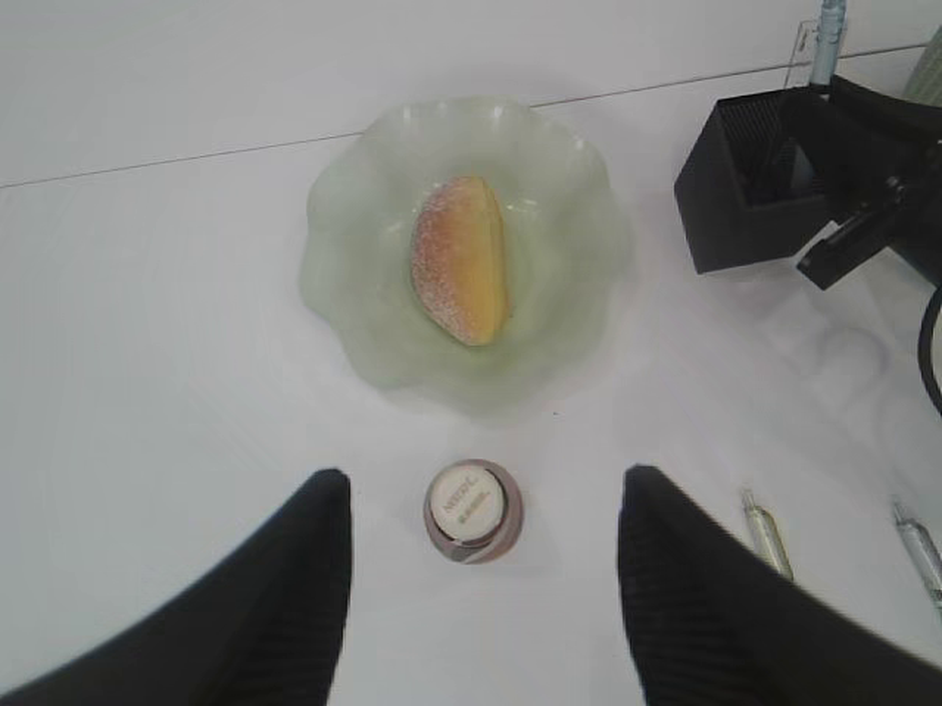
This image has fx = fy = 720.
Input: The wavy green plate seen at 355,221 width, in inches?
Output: Around 8.4 in, I'd say.
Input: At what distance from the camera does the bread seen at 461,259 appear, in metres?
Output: I'd estimate 0.462 m.
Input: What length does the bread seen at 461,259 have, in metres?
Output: I'd guess 0.114 m.
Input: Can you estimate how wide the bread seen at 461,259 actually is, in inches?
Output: Probably around 2.4 in.
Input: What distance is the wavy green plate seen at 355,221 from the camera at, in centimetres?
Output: I'd estimate 50.8 cm.
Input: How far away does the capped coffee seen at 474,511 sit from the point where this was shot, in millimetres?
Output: Roughly 317 mm from the viewpoint.
